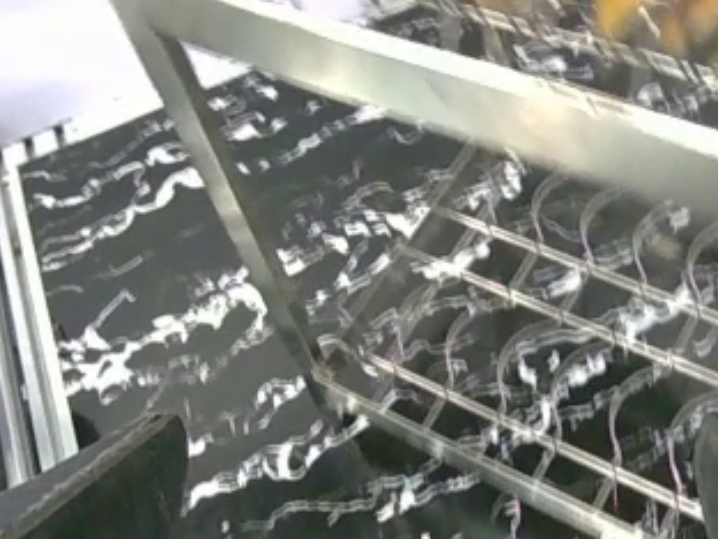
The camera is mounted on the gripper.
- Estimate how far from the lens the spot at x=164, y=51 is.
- 35.7 cm
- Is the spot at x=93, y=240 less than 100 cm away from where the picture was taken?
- yep
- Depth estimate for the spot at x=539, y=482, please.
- 55.8 cm
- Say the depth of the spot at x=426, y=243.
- 68.7 cm
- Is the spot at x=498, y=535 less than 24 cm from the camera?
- nope
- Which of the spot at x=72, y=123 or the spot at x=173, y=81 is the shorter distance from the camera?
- the spot at x=173, y=81
